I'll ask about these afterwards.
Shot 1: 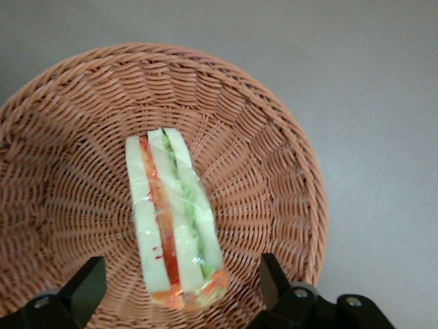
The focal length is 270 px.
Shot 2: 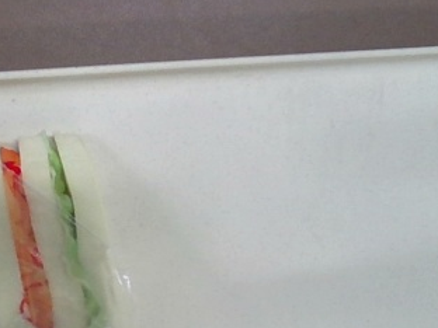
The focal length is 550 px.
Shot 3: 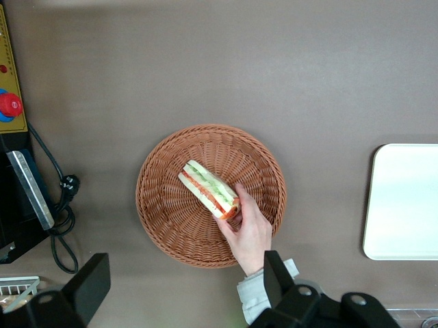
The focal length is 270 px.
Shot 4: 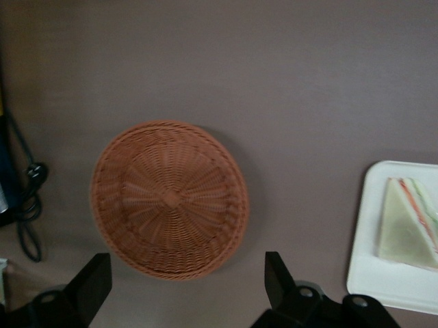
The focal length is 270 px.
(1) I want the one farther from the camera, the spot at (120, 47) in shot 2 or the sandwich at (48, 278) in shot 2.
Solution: spot at (120, 47) in shot 2
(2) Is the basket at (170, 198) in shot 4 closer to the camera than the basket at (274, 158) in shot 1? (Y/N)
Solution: N.
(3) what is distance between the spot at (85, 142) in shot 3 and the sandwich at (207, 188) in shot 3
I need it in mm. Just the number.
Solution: 287
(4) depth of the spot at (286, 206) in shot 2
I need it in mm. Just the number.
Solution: 273
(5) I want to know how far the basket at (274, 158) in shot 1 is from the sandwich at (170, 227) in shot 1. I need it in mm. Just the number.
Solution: 121
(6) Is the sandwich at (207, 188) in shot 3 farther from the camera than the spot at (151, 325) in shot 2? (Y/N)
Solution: Y.
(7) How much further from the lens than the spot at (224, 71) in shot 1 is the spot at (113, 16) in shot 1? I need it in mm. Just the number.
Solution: 41
